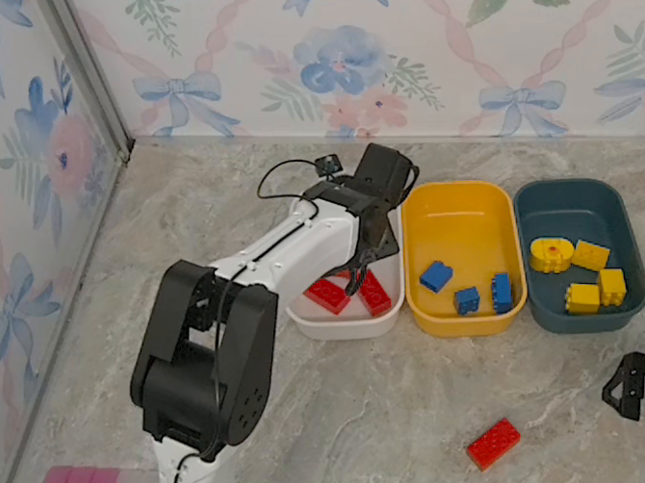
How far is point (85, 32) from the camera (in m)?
1.09
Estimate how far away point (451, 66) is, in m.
1.15
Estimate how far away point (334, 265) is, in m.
0.70
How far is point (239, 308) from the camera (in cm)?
54.2
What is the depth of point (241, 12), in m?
1.08
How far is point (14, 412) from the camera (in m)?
0.96
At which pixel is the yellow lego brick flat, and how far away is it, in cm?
(594, 256), 105.9 cm
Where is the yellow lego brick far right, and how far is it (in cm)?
(612, 281), 102.0 cm
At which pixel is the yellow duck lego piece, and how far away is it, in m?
(549, 254), 1.045 m
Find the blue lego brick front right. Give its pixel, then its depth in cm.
(439, 273), 104.8 cm
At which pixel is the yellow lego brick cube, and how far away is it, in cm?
(580, 297), 101.0 cm
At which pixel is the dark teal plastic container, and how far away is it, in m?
(598, 212), 1.109 m
